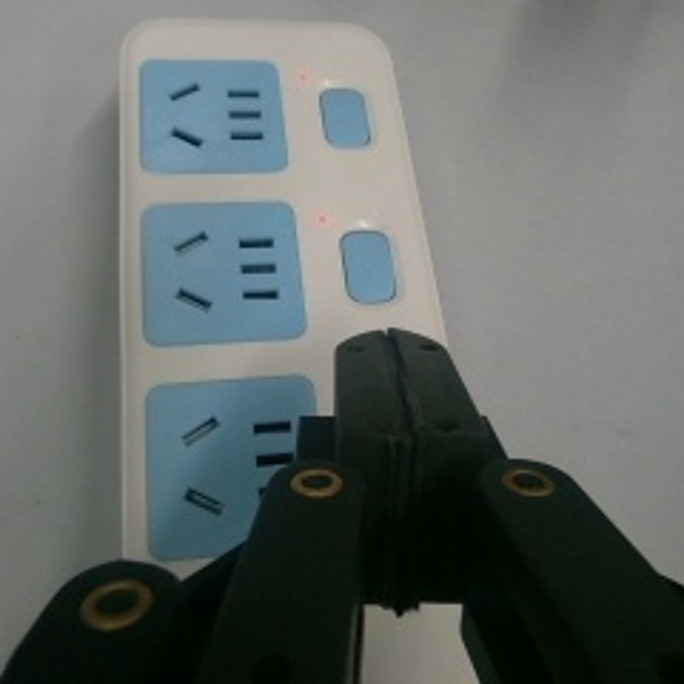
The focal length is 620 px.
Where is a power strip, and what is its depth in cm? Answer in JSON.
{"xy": [275, 246], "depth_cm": 13.6}
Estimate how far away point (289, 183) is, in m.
0.14
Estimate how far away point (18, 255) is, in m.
0.16
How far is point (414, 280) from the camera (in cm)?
13.8
